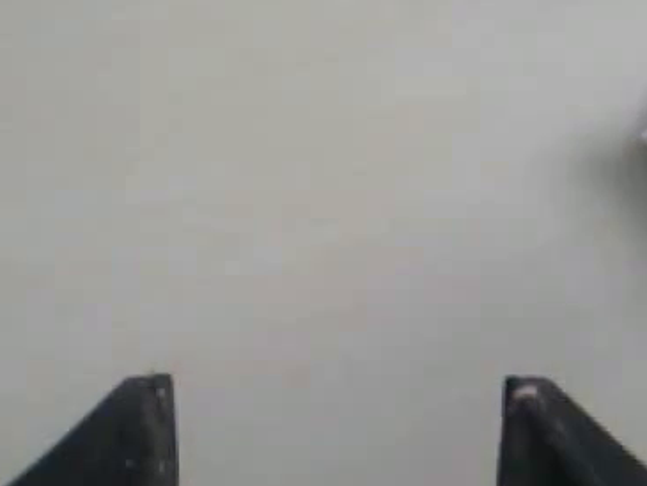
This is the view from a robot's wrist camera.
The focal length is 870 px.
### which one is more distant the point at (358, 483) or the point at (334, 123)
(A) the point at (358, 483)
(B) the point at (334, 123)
(B) the point at (334, 123)

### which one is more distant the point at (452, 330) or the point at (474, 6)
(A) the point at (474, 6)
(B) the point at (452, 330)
(A) the point at (474, 6)

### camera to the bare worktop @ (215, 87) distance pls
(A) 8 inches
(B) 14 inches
(B) 14 inches

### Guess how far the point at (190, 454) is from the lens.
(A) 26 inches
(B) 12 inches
(B) 12 inches

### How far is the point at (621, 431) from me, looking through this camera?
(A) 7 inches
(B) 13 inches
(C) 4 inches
(B) 13 inches

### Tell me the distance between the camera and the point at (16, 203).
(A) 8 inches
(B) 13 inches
(B) 13 inches

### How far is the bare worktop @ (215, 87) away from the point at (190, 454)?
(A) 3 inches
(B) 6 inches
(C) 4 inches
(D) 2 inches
(B) 6 inches

